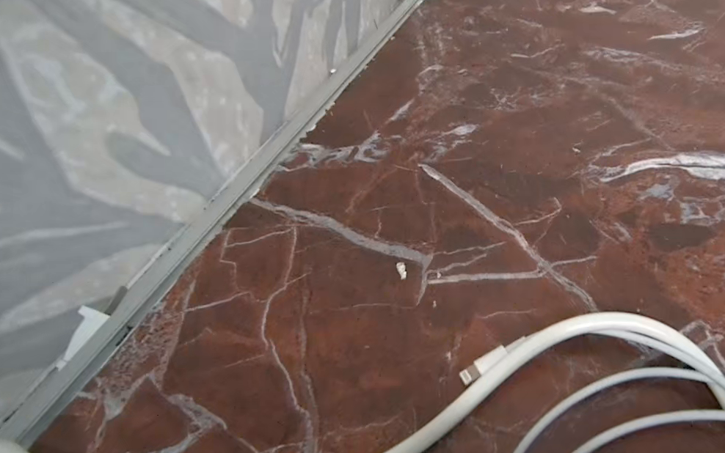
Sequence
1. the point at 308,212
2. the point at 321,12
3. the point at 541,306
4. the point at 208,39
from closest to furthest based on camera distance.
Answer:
the point at 541,306, the point at 308,212, the point at 208,39, the point at 321,12

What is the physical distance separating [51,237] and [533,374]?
25.3 cm

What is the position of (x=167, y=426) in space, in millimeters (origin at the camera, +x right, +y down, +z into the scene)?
(-68, 69, 209)

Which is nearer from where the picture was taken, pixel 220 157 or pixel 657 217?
pixel 657 217

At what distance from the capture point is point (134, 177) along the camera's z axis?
32.7 centimetres

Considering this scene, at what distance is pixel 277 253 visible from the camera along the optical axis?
24.9cm

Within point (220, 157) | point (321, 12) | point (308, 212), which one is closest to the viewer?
point (308, 212)

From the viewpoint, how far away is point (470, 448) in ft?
0.54

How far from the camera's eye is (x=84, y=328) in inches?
11.57

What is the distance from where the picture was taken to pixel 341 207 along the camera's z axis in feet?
0.84

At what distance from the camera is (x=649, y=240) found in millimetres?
190

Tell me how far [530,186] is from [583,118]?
0.06 m

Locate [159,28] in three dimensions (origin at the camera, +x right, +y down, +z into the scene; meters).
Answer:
(-0.109, -0.105, 0.318)

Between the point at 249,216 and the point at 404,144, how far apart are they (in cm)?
8.6

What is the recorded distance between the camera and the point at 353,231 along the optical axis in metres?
0.24

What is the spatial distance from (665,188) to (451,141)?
11.3cm

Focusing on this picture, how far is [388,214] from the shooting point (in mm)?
245

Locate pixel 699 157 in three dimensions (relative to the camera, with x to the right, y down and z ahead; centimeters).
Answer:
(16.3, -3.2, 20.8)

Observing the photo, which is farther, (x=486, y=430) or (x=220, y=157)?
(x=220, y=157)

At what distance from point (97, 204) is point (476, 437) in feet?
0.80

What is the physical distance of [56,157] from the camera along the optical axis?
29.4cm

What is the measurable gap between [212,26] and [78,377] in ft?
0.67

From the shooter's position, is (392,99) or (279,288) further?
(392,99)
